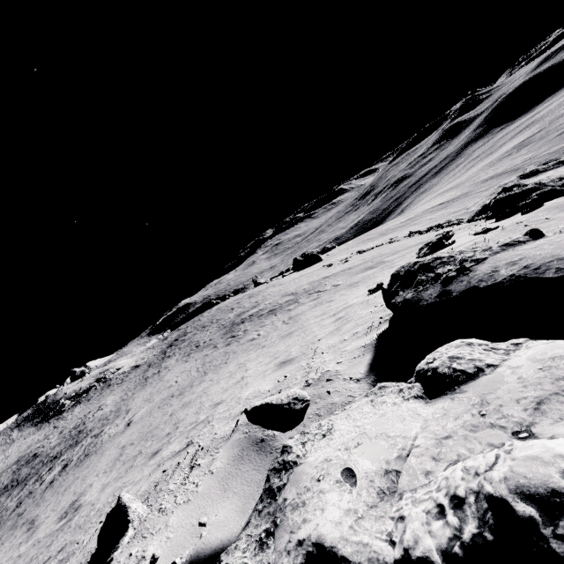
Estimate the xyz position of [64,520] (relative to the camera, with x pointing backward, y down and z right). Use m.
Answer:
(-7.55, 6.38, -5.81)

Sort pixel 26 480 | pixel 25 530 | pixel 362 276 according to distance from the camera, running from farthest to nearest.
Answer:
pixel 26 480, pixel 362 276, pixel 25 530

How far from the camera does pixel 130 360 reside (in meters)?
60.9

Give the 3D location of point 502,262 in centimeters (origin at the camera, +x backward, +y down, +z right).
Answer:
(-239, -17, 187)

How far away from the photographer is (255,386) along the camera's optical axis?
6434mm

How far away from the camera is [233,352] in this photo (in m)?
16.2

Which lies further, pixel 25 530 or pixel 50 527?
pixel 25 530

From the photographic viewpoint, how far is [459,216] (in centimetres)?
3350

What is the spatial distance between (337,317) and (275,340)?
4.71 meters

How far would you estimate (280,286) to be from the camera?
34.1 meters

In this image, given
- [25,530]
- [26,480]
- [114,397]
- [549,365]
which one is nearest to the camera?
[549,365]

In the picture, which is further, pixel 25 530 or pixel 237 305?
pixel 237 305

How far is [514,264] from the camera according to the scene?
2.24m

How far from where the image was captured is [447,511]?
68 centimetres

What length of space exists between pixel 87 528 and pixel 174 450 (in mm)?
1546

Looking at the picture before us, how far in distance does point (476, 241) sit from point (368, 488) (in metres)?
8.88

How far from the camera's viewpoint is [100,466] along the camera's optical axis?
35.5 feet

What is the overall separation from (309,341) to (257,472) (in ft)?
16.8

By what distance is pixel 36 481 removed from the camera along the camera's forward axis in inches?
718

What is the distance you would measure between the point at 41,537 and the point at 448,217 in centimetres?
4260

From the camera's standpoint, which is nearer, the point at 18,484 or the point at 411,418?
the point at 411,418

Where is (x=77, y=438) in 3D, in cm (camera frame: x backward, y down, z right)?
(-2377, 1318, -1719)

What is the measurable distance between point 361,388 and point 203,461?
216cm
